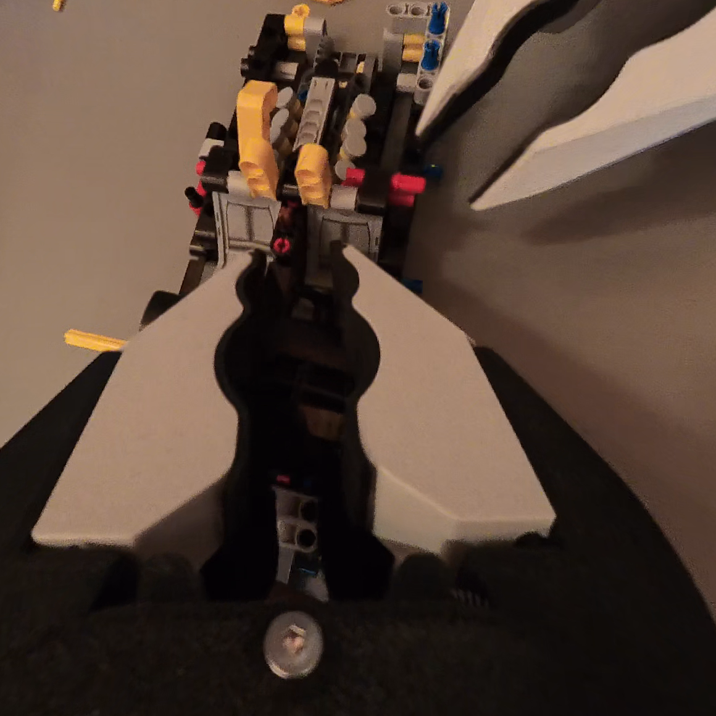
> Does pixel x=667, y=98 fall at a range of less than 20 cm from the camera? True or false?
True.
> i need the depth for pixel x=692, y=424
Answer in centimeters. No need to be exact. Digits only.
17
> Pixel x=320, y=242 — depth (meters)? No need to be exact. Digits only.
0.15
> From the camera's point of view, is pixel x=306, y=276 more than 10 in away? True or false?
False.
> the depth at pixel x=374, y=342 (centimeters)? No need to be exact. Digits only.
10
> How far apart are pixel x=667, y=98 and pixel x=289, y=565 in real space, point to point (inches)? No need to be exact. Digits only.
6
